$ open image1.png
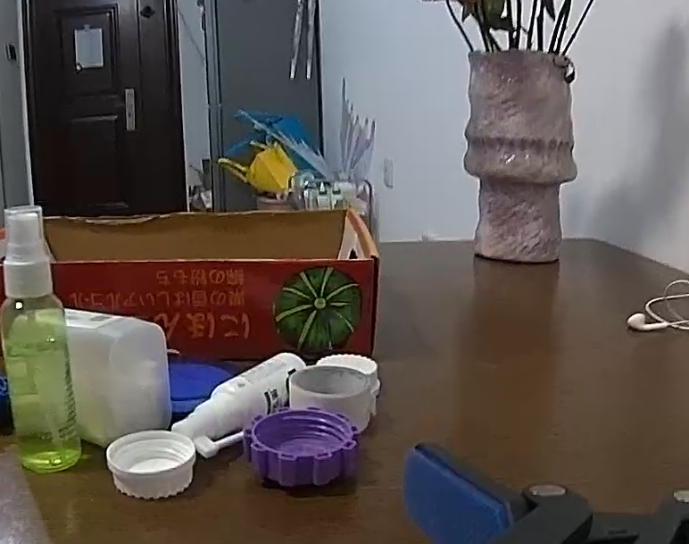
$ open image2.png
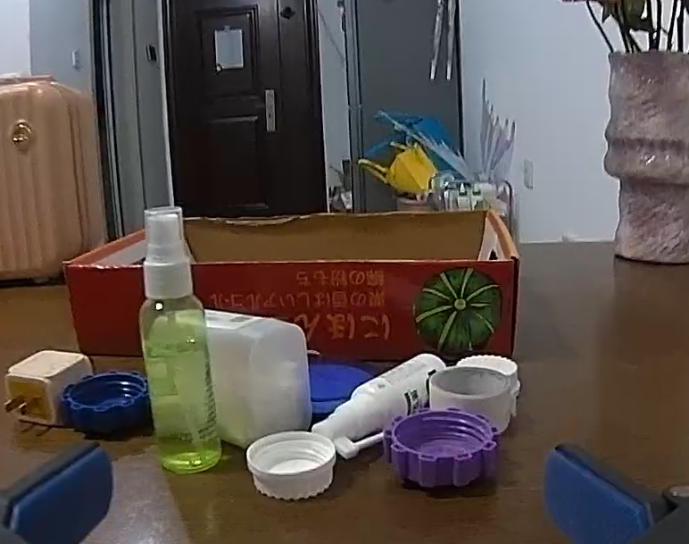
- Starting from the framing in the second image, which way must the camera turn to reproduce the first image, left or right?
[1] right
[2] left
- 1
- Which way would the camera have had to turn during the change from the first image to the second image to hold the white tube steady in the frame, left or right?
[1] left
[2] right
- 2
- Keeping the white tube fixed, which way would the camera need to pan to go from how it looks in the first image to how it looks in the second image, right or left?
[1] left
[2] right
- 1
